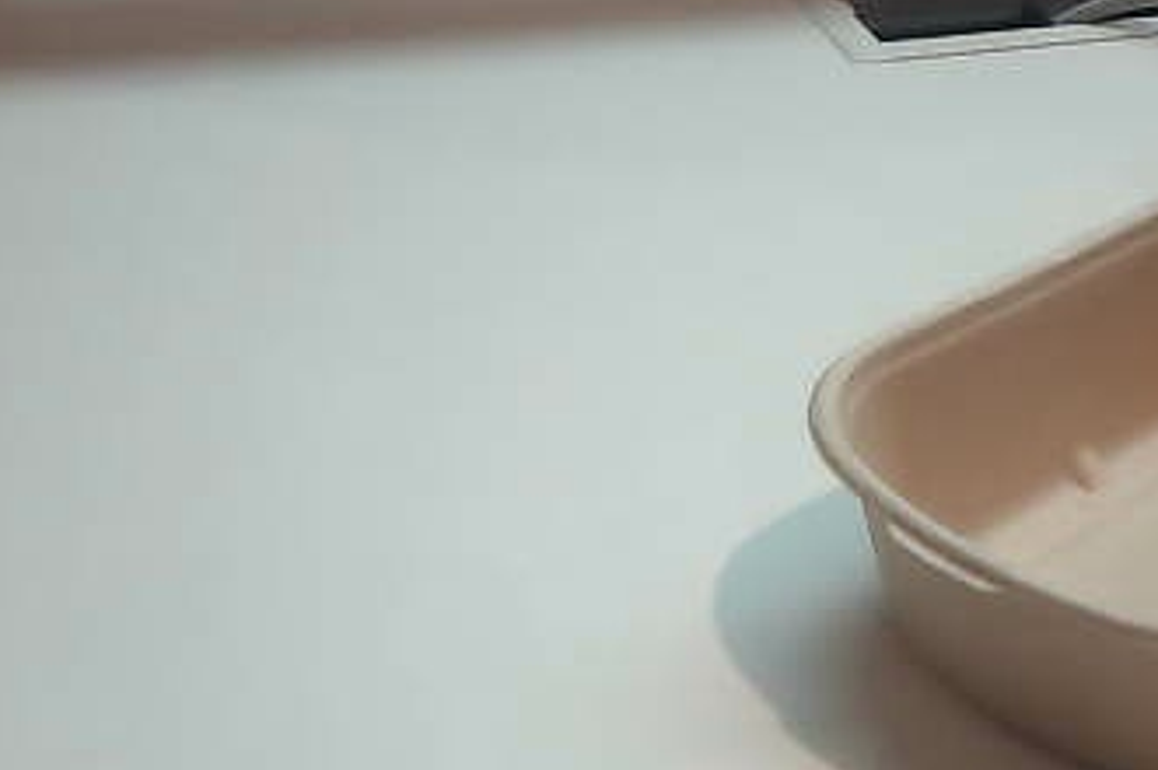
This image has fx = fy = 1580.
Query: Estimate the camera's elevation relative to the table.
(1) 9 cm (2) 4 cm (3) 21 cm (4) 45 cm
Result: (3) 21 cm
